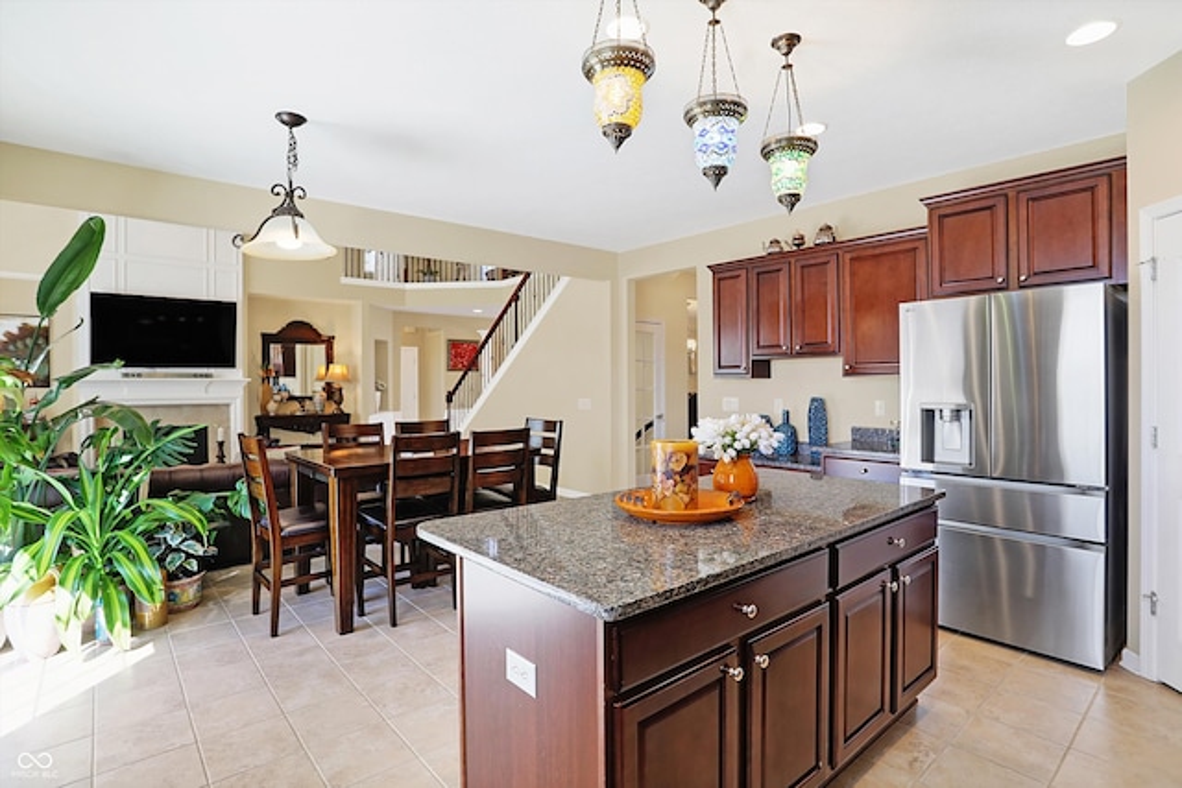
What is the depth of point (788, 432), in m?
4.719
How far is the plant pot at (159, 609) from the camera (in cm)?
333.2
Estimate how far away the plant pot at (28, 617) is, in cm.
293.2
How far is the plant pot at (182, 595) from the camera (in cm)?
358.0
